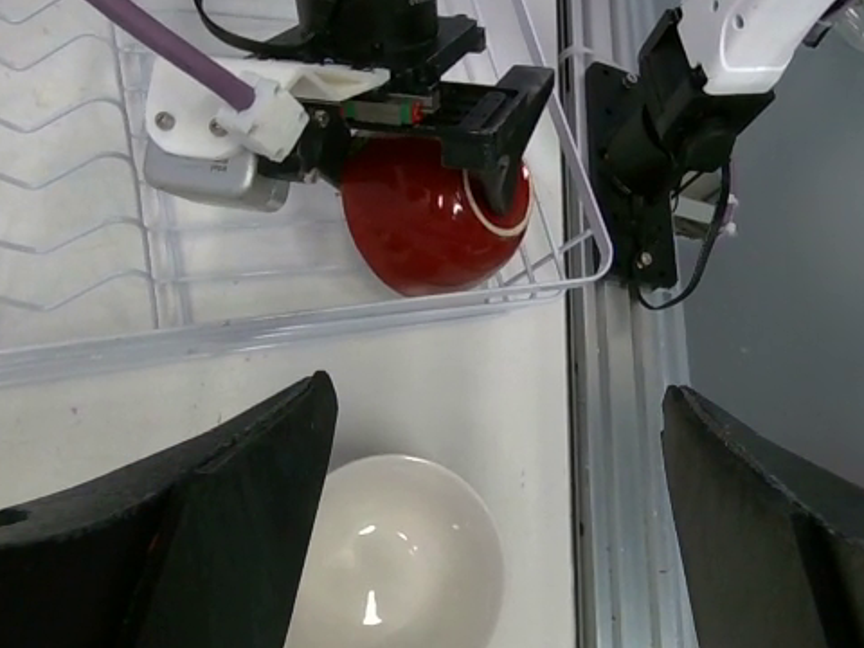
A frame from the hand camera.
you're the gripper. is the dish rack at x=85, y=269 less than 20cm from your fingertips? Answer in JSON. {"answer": false}
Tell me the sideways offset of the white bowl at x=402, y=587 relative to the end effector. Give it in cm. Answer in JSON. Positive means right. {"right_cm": -6.3}
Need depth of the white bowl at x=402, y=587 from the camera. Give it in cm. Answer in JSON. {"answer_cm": 39.0}
